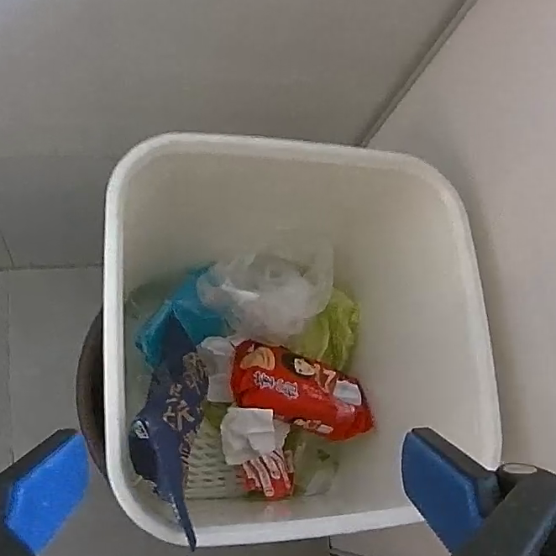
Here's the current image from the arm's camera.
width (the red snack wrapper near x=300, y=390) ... 4.7 centimetres.
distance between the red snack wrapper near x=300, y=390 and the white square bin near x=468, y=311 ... 12.2 centimetres.
